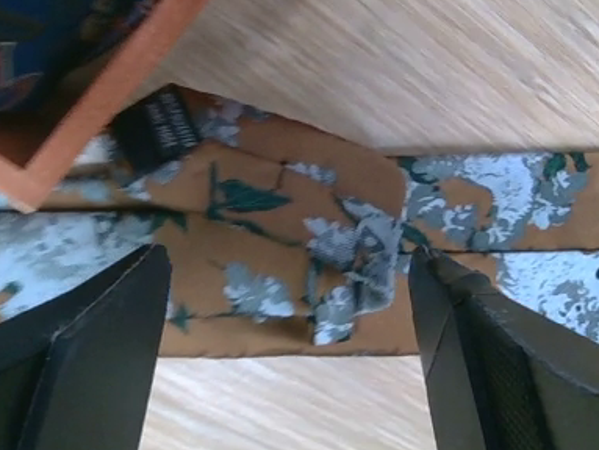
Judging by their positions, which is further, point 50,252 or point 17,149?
point 50,252

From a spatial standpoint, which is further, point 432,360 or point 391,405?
point 391,405

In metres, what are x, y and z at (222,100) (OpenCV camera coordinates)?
(-0.021, -0.034, 0.166)

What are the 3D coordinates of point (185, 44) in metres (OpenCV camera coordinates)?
(-0.031, -0.049, 0.165)

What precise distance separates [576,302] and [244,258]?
0.116 m

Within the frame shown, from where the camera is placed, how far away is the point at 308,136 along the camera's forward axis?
170 millimetres

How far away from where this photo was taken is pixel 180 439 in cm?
21.1

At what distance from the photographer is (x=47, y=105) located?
12.6 centimetres

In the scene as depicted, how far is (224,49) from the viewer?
167 mm

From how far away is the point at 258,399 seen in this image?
210mm

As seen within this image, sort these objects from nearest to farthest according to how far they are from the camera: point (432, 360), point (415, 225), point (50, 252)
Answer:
point (432, 360)
point (50, 252)
point (415, 225)

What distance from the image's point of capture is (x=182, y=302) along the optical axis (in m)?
0.174

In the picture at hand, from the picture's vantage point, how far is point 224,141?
164 mm

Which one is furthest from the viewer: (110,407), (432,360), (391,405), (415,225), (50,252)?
(391,405)

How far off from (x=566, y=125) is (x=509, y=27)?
0.038 meters

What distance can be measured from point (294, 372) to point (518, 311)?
0.118m

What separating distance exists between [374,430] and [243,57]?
0.453 feet

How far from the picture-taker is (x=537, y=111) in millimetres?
189

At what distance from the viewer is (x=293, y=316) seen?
0.181 m

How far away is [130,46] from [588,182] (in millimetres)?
151

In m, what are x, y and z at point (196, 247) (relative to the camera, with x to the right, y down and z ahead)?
(-0.029, 0.006, 0.170)

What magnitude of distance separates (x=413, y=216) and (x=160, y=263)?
0.276 ft
